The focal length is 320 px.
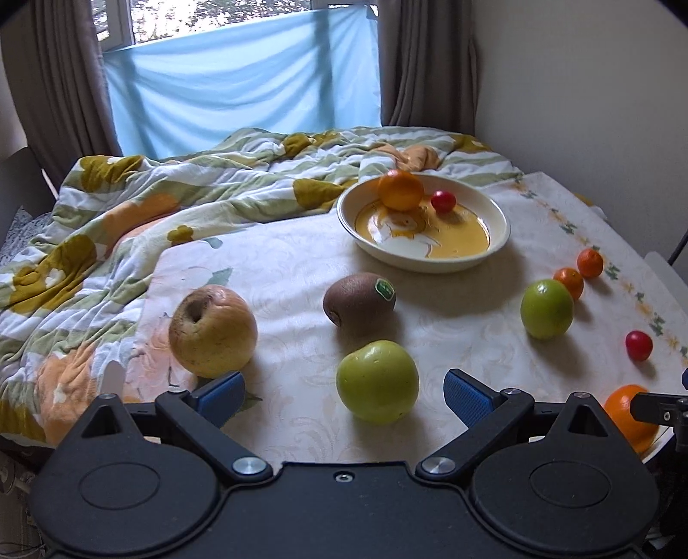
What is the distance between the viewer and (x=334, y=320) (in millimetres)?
253

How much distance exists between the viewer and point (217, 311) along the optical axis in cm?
21.2

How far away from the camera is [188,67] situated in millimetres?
1035

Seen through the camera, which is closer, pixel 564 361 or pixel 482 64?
pixel 564 361

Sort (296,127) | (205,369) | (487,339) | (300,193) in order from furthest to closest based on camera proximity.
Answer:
1. (296,127)
2. (300,193)
3. (487,339)
4. (205,369)

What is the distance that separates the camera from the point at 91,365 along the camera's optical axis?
0.468m

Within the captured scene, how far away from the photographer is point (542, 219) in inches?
15.36

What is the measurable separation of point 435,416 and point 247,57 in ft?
5.095

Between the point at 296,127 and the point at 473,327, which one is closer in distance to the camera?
the point at 473,327

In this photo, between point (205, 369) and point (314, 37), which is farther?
point (314, 37)

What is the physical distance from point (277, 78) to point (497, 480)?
5.245 feet

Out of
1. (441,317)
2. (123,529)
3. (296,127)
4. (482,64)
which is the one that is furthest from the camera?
(296,127)

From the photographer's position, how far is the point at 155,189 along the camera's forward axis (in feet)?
2.433

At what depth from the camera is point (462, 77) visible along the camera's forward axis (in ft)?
3.735

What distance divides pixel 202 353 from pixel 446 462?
188 mm

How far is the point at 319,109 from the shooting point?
4.456 ft

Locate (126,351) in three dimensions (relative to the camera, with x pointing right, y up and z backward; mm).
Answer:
(-388, -91, -470)

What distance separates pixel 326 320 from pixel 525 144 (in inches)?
47.42

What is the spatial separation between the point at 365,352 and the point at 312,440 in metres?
0.073

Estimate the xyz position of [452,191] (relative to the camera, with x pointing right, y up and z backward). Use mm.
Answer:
(145, 148, -399)

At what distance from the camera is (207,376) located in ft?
0.718

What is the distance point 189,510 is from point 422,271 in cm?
28.8

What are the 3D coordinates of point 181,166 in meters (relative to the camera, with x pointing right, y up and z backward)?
(-0.474, 0.392, -0.788)
